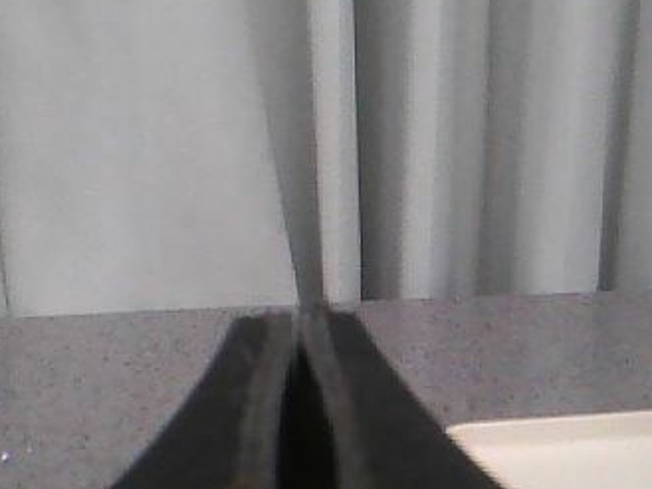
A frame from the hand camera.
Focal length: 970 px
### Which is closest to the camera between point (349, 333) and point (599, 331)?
point (349, 333)

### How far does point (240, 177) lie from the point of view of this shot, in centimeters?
63.1

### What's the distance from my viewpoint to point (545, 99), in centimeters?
66.5

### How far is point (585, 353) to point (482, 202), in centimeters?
15.7

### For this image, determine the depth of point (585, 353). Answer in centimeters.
59.1

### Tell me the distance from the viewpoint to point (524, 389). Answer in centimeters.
54.4

